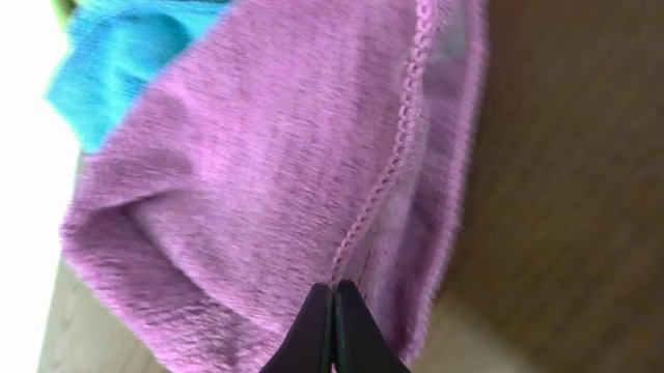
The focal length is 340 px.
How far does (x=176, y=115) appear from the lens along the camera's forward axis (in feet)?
0.48

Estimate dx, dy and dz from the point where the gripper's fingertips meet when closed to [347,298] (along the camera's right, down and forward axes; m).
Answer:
(0.005, -0.008, -0.015)

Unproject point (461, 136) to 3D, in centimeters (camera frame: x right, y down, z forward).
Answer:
(3.8, -1.4, 9.6)

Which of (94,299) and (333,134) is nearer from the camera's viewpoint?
(333,134)

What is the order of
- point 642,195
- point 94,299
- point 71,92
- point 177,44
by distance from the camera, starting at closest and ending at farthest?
point 642,195
point 177,44
point 71,92
point 94,299

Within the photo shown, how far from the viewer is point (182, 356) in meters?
0.13

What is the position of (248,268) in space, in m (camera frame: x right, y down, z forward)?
(-0.030, 0.032, 0.127)

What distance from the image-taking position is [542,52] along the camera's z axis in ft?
0.28

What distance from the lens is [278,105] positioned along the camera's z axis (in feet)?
0.42

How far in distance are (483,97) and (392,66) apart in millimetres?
28

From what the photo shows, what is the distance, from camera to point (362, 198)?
0.11m

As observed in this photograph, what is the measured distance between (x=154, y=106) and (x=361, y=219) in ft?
0.35

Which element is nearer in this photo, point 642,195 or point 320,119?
point 642,195

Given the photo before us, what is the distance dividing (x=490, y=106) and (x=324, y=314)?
0.07 m

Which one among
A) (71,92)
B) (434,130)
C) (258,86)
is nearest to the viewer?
(434,130)

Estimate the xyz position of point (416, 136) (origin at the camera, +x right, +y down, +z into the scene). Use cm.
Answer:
(2.6, -1.4, 10.0)

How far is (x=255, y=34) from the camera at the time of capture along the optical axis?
4.90 inches

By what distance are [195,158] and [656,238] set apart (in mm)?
155

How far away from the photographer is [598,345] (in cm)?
7.7

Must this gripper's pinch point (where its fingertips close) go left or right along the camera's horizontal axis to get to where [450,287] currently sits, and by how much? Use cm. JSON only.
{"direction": "right", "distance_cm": 3.7}

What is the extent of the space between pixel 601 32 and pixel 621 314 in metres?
0.06

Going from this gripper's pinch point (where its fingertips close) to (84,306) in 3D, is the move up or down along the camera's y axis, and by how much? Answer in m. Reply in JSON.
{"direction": "down", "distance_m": 0.116}

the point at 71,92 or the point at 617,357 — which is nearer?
the point at 617,357

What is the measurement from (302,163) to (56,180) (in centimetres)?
53.0

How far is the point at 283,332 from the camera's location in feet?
0.38

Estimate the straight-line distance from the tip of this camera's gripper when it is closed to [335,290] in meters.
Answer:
0.005

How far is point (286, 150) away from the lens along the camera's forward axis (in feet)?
0.41
